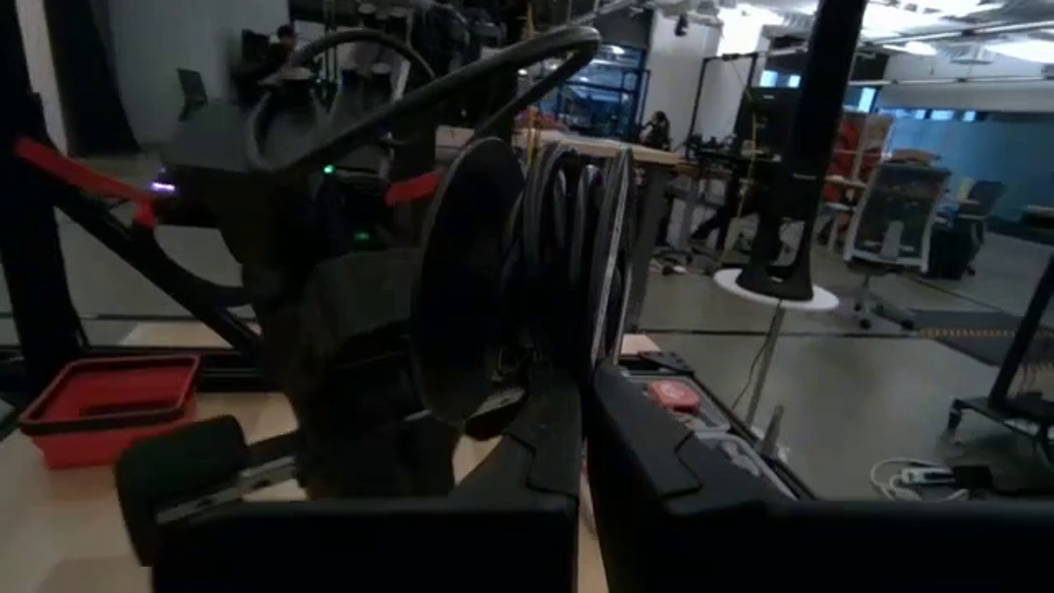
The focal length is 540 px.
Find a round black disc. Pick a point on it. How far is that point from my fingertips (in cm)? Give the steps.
Where the fingertips would meet: pixel (583, 390), depth ≈ 10.9 cm
Round black disc: pixel (455, 320), depth ≈ 12.7 cm
Forward = object depth - fingertip depth = 12.7 - 10.9 = 1.8 cm
Right of the fingertips ≈ -2.8 cm
Down from the fingertips ≈ -1.3 cm
Straight-line distance = √(forward² + right² + down²) = √(1.8² + (-2.8)² + (-1.3)²) = 3.6 cm
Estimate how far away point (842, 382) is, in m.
2.684
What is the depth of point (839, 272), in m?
3.905
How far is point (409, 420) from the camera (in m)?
0.228
